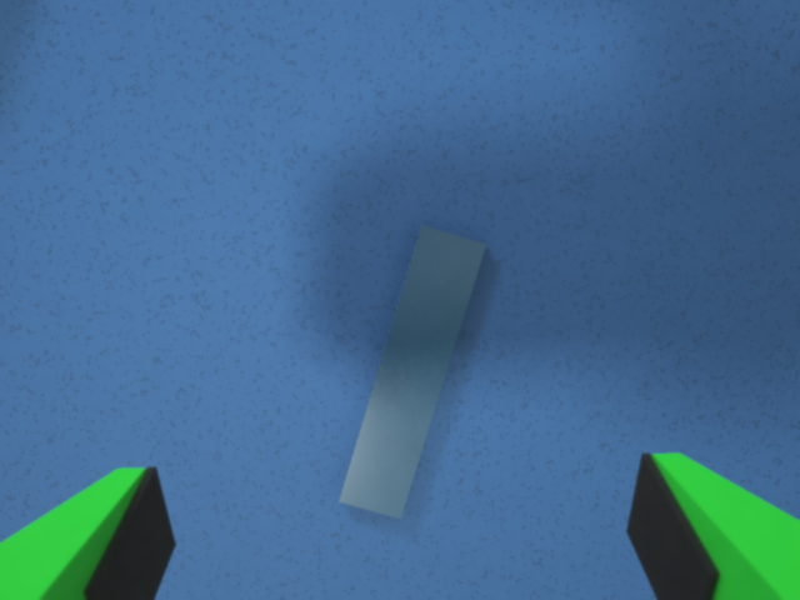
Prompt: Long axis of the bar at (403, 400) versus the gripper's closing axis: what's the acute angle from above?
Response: 72°

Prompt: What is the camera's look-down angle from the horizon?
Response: 84°

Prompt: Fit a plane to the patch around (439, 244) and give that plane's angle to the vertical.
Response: 90°

